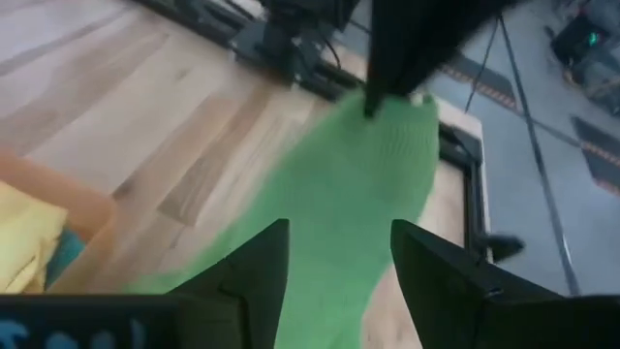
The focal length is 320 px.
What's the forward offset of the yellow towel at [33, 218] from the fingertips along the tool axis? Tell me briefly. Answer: Approximately 10 centimetres.
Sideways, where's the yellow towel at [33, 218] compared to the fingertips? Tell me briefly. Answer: 21 centimetres left.
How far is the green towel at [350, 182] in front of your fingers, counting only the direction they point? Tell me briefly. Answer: 3 centimetres ahead.
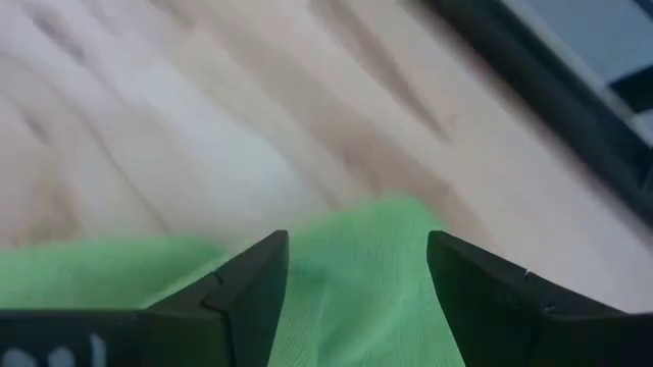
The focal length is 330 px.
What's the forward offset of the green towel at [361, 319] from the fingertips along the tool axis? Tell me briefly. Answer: Approximately 2 centimetres.
